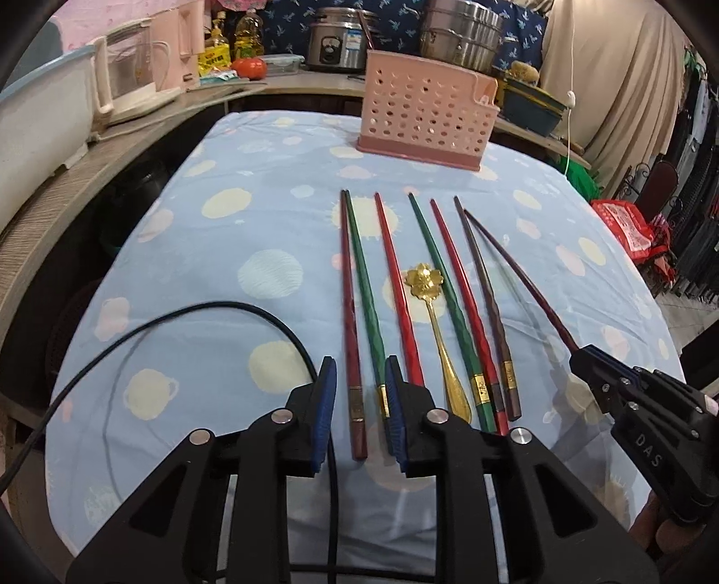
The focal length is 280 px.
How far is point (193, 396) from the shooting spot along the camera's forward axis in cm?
12.9

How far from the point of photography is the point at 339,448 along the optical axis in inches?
4.92

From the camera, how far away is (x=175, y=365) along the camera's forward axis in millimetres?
139

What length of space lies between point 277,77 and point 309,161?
613mm

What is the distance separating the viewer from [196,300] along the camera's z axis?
170 millimetres

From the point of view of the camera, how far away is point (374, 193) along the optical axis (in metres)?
0.273

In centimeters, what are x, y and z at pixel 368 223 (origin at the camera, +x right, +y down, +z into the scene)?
(0.7, -6.1, 24.0)

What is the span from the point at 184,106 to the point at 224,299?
0.409 meters

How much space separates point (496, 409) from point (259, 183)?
29.6 centimetres

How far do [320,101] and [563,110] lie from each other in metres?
0.722

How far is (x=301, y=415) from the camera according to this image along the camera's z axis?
0.266ft

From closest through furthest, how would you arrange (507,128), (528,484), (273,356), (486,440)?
1. (528,484)
2. (486,440)
3. (273,356)
4. (507,128)

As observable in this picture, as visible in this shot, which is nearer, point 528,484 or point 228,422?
point 528,484

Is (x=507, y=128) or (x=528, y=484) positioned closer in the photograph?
(x=528, y=484)

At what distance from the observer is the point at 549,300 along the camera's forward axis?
0.677 ft

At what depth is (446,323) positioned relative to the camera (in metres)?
0.182

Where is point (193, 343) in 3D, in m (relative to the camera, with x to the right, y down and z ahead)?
(-0.105, 0.033, 0.150)

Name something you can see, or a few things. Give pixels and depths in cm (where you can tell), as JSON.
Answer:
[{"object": "gold flower-bowled spoon", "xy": [424, 280], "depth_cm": 19.3}, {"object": "pink perforated utensil basket", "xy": [423, 116], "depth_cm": 29.6}, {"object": "dark maroon chopstick", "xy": [538, 296], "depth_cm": 20.1}, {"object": "black cable", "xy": [217, 305]}]
